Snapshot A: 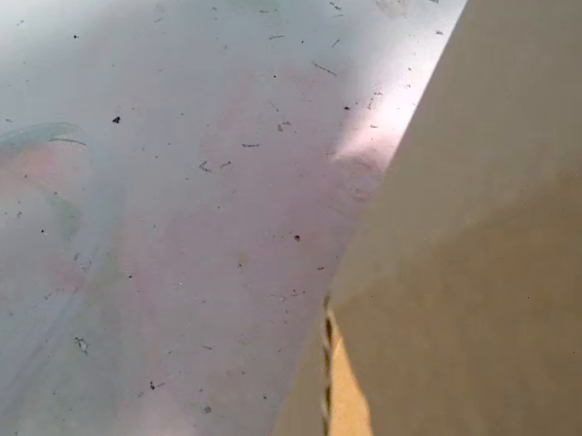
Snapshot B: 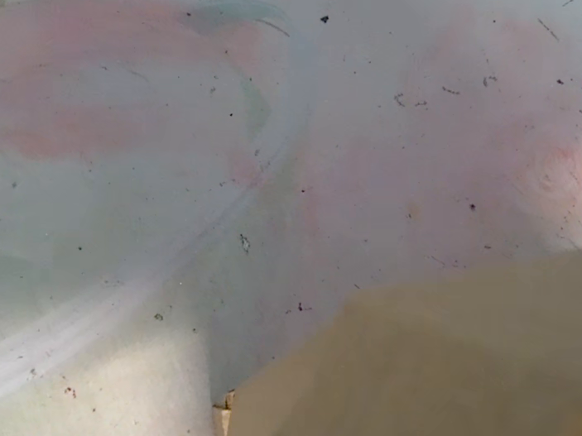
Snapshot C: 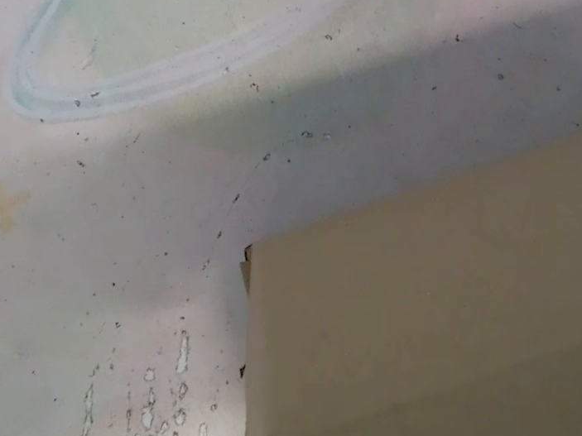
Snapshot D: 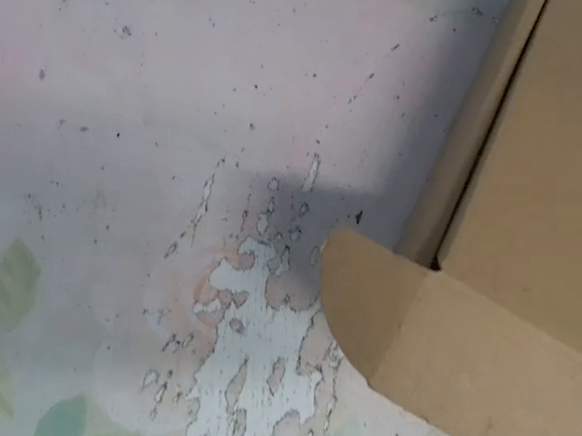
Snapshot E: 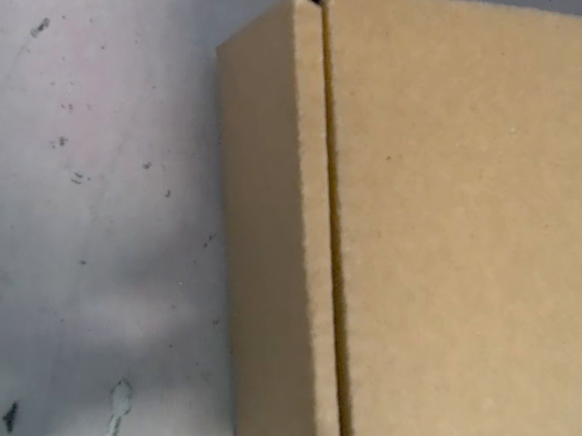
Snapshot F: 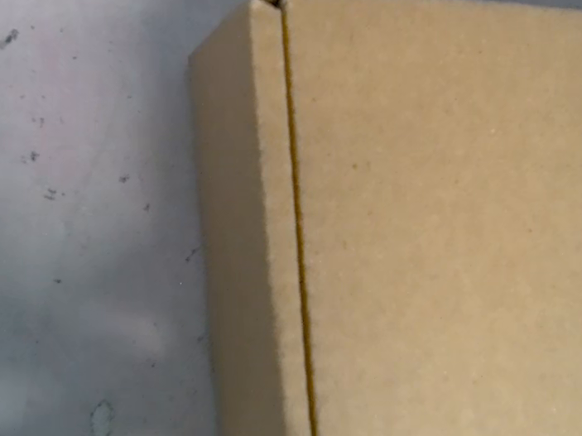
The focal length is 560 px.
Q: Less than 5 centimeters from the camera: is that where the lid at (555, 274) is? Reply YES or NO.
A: NO
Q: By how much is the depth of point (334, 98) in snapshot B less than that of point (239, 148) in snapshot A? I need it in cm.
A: 4
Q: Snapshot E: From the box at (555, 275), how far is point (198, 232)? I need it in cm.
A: 8
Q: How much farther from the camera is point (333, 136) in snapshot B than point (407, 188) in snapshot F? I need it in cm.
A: 17
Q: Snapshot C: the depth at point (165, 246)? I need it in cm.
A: 25
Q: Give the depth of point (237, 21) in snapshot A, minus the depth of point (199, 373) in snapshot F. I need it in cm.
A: 24
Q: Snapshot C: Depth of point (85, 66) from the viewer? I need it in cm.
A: 28
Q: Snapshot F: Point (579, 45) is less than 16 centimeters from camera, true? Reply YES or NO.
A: YES
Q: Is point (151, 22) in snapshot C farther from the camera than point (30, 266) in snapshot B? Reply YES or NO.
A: YES
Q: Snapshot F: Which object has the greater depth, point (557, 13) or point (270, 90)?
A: point (557, 13)
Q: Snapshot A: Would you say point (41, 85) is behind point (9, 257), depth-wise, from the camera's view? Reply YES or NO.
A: YES
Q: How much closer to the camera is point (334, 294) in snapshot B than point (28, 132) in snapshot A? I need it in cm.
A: 4
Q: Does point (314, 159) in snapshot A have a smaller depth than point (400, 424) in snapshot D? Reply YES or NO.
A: NO
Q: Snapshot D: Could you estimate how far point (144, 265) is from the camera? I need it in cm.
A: 22
